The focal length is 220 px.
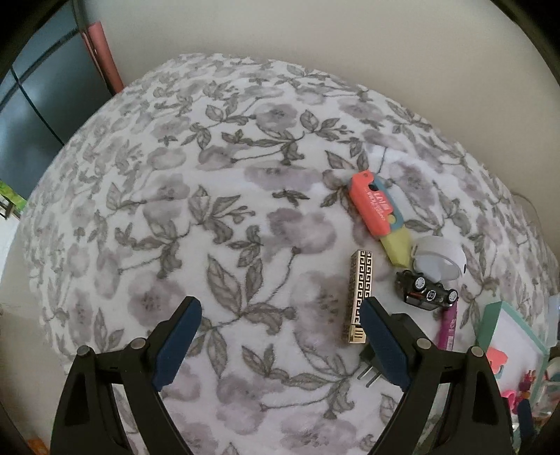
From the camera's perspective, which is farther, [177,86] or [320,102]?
[177,86]

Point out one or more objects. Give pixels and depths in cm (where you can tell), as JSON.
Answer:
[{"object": "magenta tube", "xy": [448, 327], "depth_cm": 15.5}, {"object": "black plug adapter", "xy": [373, 354]}, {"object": "gold patterned bar", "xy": [359, 294]}, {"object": "coral-and-yellow cutter", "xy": [380, 217], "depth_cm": 18.8}, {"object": "black toy car", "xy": [425, 291], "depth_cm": 15.3}, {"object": "dark cabinet", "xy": [39, 105]}]

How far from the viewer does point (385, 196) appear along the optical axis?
7.70 inches

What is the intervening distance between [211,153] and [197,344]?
0.712ft

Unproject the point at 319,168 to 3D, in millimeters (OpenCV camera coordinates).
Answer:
(45, -82, 232)

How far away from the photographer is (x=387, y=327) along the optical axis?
79 mm

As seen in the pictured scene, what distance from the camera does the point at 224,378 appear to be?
158mm

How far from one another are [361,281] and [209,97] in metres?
0.364

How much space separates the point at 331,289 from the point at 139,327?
0.193 metres

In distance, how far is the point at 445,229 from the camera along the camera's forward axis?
20.3 centimetres

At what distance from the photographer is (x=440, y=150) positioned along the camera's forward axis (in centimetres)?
24.9

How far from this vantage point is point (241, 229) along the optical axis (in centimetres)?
20.6

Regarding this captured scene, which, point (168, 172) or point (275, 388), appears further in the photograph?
point (168, 172)

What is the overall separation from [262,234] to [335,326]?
0.355 ft

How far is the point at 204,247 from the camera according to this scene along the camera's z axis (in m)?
0.201

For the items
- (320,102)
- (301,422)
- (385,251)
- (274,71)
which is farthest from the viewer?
(274,71)

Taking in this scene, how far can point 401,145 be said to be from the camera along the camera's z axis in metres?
0.249

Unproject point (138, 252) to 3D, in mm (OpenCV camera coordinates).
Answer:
(-155, 13, 200)
